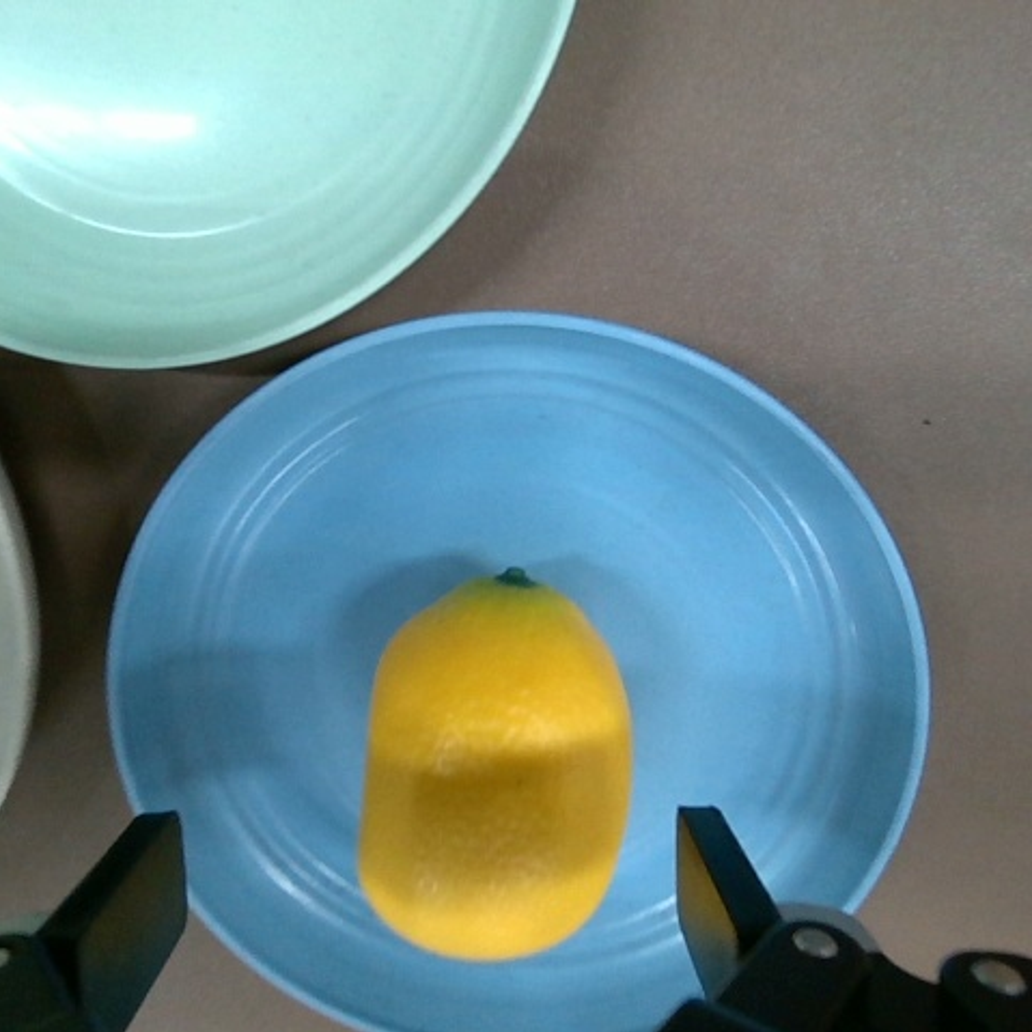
Input: How long is the lemon? In mm, please. Just the number.
Output: 81
Input: How wide does the hand have to open to take the lemon? In mm, please. Just the number.
Output: 57
Input: which one is more distant the lemon or the blue plate
Output: blue plate
